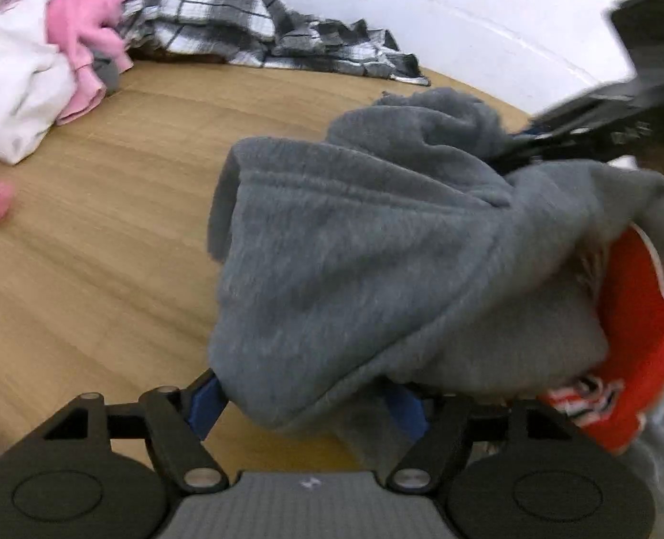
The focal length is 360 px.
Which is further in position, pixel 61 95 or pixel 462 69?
pixel 462 69

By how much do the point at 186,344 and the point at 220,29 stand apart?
1.682ft

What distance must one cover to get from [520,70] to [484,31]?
112 millimetres

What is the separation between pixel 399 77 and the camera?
0.58 metres

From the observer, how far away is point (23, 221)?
22.1cm

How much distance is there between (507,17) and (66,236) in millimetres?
810

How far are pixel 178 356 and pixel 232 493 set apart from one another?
0.510ft

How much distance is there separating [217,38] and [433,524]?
61.4 cm

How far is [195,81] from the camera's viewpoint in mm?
431

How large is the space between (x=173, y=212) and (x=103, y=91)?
0.25m

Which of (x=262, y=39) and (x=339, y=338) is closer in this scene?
(x=339, y=338)

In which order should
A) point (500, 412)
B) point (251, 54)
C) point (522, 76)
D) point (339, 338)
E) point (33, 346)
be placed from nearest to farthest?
point (500, 412), point (339, 338), point (33, 346), point (251, 54), point (522, 76)

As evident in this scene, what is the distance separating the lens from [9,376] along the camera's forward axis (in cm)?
14.8

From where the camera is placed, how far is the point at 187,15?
0.43 m

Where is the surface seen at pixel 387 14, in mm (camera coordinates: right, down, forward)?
(127, -539, 614)

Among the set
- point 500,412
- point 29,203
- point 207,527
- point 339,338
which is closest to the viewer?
point 207,527

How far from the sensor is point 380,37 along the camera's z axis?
637 millimetres

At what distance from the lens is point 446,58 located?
643 mm

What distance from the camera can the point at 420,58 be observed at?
66.2 cm

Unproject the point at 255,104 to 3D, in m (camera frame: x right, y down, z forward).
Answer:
(-0.092, -0.205, 0.404)

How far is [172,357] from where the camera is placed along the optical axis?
0.19m

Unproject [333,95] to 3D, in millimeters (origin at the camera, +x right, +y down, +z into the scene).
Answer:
(6, -248, 469)
